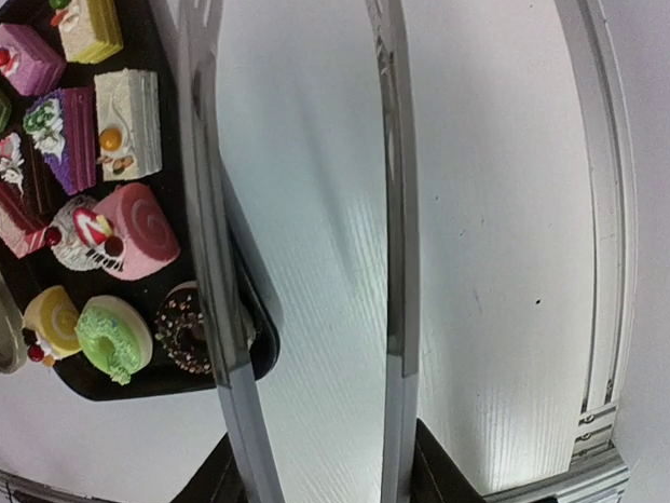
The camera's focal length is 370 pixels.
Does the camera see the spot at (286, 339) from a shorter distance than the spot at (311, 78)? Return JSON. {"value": false}
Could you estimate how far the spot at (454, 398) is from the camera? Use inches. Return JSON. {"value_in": 10.5}
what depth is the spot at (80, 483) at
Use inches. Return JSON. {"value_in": 15.8}
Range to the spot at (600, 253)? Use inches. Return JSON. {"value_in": 9.1}
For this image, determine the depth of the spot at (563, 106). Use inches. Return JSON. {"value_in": 7.4}
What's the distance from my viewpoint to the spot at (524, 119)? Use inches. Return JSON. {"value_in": 7.6}
